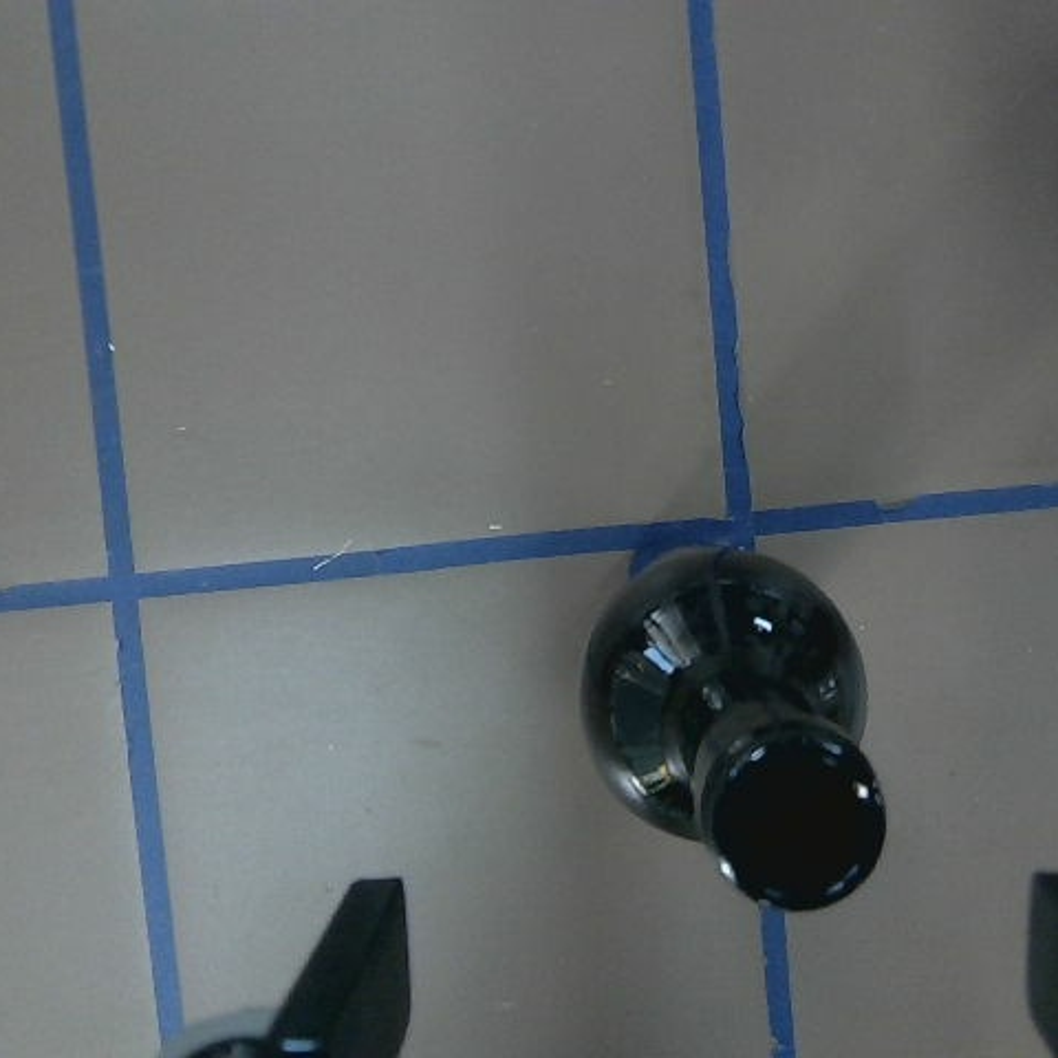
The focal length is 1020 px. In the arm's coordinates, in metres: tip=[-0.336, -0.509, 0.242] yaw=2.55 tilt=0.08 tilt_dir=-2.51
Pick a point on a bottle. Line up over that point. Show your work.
Bottle: at (721, 673)
Spot straight below the gripper: (677, 775)
Gap right in the picture ~ 0.009 m
Gap up in the picture ~ 0.025 m
Picture right, in the arm's axes = (cos(yaw), sin(yaw)) = (cos(2.55), sin(2.55)) = (-0.830, 0.558)
Picture up, in the arm's axes = (-sin(yaw), cos(yaw)) = (-0.558, -0.830)
Move = gap right * picture right + gap up * picture up = 0.009 * (-0.830, 0.558) + 0.025 * (-0.558, -0.830) = (-0.021, -0.016) m
New position = tip + move = (-0.336, -0.509) + (-0.021, -0.016) = (-0.357, -0.525) m
Length of the move = sqrt((-0.021)**2 + (-0.016)**2) = 0.026 m
Lined up before the move (within 0.02 m)? 0.026 >= 0.02, so no
